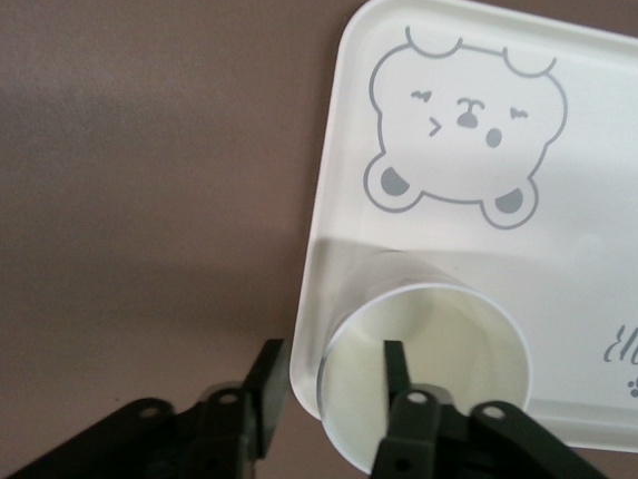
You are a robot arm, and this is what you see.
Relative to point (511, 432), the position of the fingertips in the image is higher.
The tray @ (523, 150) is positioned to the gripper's right.
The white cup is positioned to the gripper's right.
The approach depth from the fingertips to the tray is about 6.5 cm.
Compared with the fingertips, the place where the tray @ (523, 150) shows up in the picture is higher.
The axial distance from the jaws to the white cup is 3.3 cm.
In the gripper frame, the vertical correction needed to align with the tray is 9.1 cm up.
